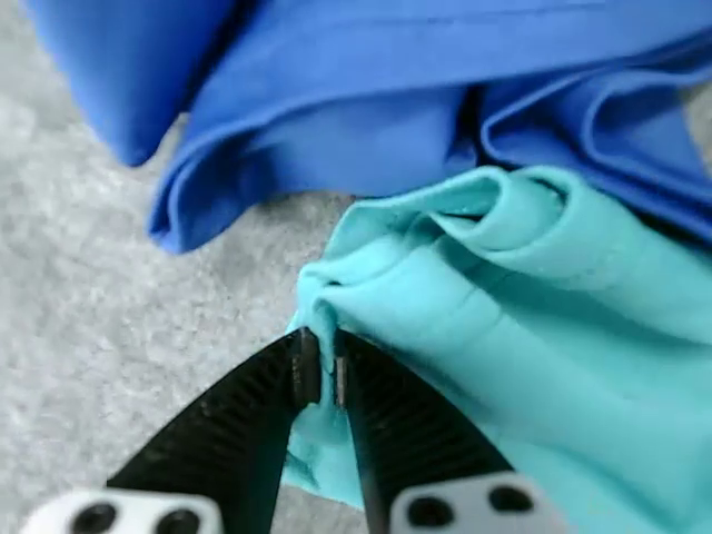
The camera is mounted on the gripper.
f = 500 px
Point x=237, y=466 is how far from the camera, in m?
Its depth is about 0.085 m.
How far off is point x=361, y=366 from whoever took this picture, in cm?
The depth is 11.2 cm.
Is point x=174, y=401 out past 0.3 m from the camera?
no
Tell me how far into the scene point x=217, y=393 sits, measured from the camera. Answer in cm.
I'd say 10.2 cm.
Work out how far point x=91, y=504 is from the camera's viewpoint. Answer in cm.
It's about 7.3 cm away.
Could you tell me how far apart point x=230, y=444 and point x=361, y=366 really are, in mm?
34 mm or so.
